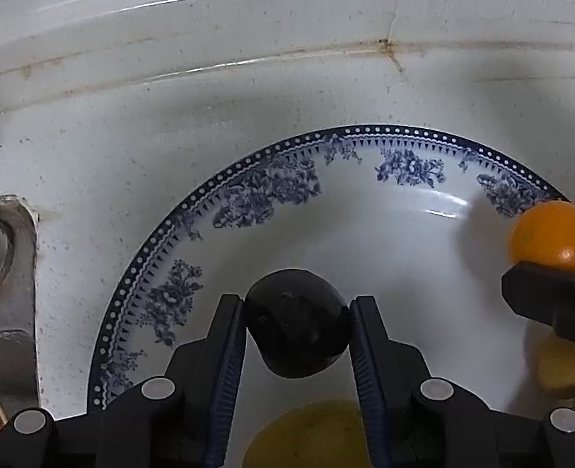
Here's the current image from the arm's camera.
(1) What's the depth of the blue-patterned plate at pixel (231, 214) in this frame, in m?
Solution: about 0.158 meters
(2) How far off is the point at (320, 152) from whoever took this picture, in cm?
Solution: about 16.9 centimeters
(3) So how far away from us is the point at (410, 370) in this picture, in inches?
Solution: about 3.4 inches
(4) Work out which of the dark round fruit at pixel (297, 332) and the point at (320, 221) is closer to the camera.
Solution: the dark round fruit at pixel (297, 332)
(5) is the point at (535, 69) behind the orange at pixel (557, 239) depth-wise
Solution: yes
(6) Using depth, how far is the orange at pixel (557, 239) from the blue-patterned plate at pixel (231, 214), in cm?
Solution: about 11.2 centimeters
